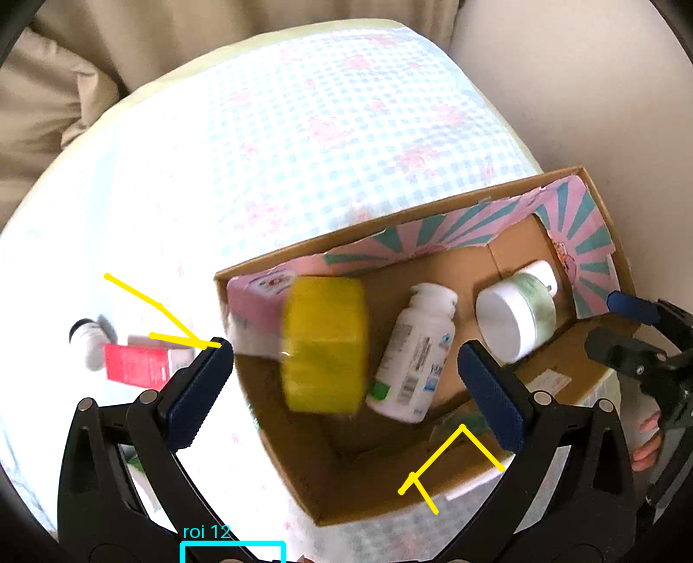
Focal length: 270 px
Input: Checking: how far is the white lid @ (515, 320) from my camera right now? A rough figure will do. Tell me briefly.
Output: About 18 cm from the camera.
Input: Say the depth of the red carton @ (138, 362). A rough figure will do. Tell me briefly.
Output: It's about 20 cm away.
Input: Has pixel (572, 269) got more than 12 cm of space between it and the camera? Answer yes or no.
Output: yes
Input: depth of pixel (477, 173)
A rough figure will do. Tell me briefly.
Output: The camera is 29 cm from pixel (477, 173).
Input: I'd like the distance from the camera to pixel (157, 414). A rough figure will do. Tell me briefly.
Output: 6 cm or so.
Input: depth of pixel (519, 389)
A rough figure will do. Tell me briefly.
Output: Somewhere near 7 cm.
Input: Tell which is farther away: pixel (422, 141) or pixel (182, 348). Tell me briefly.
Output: It's pixel (422, 141).
